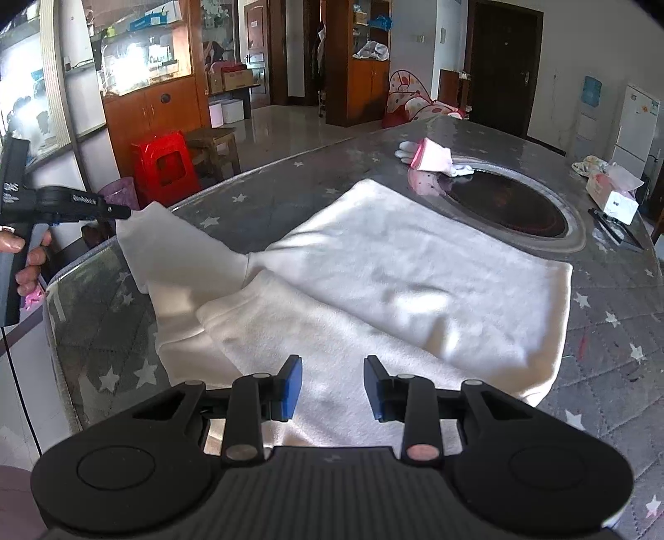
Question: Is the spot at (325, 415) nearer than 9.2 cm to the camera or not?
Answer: No.

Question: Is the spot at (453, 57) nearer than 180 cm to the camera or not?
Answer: No.

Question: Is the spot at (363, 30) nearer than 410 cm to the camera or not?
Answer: Yes.

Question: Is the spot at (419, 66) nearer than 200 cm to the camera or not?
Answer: No.

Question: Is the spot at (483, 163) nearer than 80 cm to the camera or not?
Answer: Yes.

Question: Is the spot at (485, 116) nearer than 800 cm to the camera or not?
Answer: Yes.

